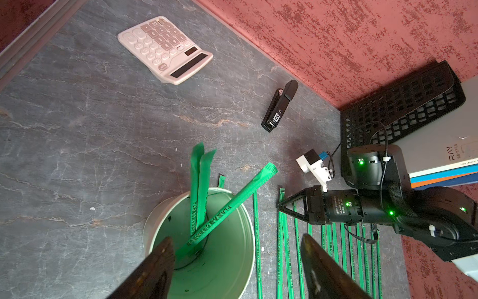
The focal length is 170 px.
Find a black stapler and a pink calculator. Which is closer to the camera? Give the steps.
Black stapler: at (281, 104), depth ≈ 43.2 cm
Pink calculator: at (165, 48), depth ≈ 33.4 cm
Comparison: 33.4 < 43.2
Closer: pink calculator
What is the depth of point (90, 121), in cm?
26.5
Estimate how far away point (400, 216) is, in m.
0.251
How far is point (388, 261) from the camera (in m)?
0.565
